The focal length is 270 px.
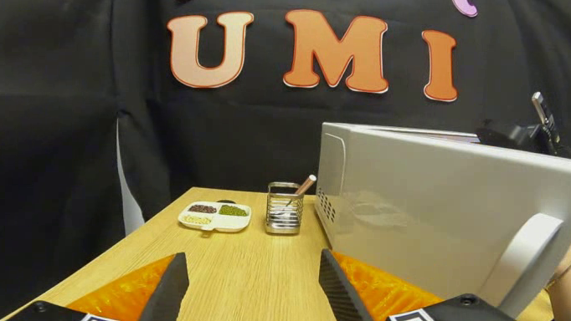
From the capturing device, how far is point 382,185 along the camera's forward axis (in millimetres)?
331

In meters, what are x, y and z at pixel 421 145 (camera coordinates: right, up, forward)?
(0.143, 0.016, 0.254)

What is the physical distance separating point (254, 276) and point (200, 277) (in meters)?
0.083

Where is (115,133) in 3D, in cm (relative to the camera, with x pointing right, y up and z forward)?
(-62.5, 10.8, 84.0)

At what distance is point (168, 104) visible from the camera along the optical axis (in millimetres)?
868

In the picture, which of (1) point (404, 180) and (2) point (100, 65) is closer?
(1) point (404, 180)

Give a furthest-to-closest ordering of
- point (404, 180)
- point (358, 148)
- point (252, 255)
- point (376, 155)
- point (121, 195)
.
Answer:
point (121, 195), point (252, 255), point (358, 148), point (376, 155), point (404, 180)

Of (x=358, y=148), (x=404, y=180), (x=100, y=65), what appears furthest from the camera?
(x=100, y=65)

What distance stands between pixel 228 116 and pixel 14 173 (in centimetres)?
70.4

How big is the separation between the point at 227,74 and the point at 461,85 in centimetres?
90.8

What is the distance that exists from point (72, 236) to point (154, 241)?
1.581 feet

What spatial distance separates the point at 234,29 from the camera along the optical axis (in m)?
0.808

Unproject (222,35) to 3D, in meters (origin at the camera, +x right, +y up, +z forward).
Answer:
(-0.206, 0.490, 0.812)

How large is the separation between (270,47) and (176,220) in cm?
67.7

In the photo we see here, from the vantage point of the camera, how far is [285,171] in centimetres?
92.8

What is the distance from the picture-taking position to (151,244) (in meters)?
0.421

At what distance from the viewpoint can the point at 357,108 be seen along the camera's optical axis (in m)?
0.878

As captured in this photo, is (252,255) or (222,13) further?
(222,13)

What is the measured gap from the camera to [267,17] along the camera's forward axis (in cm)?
80.4

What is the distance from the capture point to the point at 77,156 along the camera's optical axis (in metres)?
0.655

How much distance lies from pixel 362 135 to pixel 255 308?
310mm

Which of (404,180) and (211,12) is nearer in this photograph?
(404,180)

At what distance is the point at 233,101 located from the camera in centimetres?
86.3
